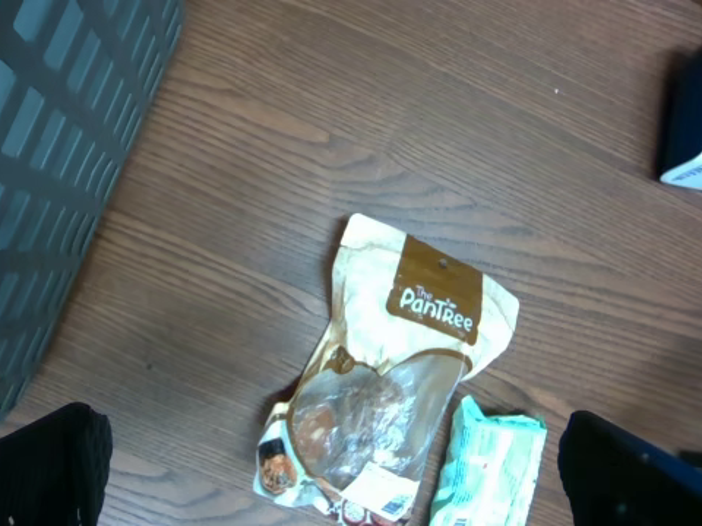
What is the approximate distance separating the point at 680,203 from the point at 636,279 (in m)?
0.081

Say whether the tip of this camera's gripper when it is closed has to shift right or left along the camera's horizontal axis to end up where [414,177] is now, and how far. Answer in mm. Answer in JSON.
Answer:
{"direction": "right", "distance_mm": 56}

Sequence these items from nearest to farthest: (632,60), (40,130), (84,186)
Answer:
(40,130) < (84,186) < (632,60)

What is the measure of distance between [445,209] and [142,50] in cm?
24.6

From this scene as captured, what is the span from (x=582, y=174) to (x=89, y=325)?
16.37 inches

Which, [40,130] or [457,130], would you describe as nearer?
[40,130]

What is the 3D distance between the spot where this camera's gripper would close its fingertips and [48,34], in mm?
179

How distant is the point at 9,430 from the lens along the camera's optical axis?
1.075ft

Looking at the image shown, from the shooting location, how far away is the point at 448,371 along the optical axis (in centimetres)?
33.5

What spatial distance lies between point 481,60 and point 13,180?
0.355 metres

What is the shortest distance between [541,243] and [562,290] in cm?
4.3

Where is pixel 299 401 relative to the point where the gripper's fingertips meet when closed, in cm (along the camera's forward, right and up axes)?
(24.3, -3.3, -6.5)

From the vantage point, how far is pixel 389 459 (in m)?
0.330

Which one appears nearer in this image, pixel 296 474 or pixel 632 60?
pixel 296 474

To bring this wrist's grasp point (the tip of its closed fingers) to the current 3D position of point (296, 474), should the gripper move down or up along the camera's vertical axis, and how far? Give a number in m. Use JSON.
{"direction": "down", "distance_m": 0.113}

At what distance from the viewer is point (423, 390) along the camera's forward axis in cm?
33.3

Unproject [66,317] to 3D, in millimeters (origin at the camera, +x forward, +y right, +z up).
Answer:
(337, -209, -40)

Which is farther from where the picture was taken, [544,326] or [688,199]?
[688,199]

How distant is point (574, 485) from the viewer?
0.304ft

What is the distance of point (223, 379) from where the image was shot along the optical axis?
0.355 metres

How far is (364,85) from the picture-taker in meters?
0.384

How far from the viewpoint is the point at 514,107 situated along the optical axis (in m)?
0.405

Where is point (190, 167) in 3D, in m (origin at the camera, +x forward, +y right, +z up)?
(0.357, -0.122, 0.073)

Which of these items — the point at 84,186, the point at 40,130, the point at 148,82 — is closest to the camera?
the point at 40,130

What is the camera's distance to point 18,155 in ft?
0.604

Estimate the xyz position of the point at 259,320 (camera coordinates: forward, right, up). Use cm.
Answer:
(36.1, -7.0, -4.4)

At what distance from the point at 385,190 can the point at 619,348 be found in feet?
0.797
